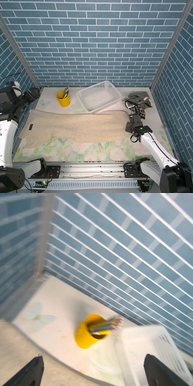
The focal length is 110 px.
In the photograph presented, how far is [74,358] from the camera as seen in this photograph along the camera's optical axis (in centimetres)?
39.2

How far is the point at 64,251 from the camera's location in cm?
48.4

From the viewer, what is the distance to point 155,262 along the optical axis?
44.2 centimetres

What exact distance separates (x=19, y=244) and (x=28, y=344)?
12.68 inches

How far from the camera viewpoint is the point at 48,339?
15.26 inches

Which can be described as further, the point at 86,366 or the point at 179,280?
the point at 179,280

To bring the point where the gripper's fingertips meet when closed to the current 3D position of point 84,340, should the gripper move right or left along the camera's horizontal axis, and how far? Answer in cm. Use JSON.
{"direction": "left", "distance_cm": 4.0}

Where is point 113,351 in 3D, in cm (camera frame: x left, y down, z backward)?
(-7.9, 26.9, -48.9)

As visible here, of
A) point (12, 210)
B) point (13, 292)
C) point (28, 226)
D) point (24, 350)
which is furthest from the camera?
point (13, 292)

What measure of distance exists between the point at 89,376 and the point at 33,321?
283 millimetres

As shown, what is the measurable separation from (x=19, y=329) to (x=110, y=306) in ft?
1.486

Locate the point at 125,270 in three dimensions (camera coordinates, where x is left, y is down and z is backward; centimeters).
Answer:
(-12.9, -7.5, -48.7)

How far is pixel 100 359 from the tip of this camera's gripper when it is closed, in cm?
41.0

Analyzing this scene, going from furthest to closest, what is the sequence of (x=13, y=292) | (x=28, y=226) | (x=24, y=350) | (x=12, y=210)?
(x=13, y=292), (x=28, y=226), (x=24, y=350), (x=12, y=210)

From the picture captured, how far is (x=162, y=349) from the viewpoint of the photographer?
56.6cm

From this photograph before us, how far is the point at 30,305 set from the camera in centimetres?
42.9

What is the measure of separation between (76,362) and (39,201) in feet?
1.762

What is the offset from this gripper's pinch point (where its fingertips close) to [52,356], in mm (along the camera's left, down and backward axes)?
(153, 165, -270)

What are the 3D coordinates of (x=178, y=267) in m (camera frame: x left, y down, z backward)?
(-0.323, -0.078, -0.440)

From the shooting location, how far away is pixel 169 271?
45.4 centimetres

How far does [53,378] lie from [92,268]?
416 millimetres

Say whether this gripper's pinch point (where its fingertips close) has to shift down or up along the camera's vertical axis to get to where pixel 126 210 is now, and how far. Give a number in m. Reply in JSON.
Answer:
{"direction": "up", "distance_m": 0.289}

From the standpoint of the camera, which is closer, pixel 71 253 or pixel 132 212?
pixel 132 212

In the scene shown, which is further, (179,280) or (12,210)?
(179,280)

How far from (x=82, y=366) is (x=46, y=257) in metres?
0.467

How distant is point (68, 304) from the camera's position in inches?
20.44

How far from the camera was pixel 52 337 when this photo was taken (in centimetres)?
39.6
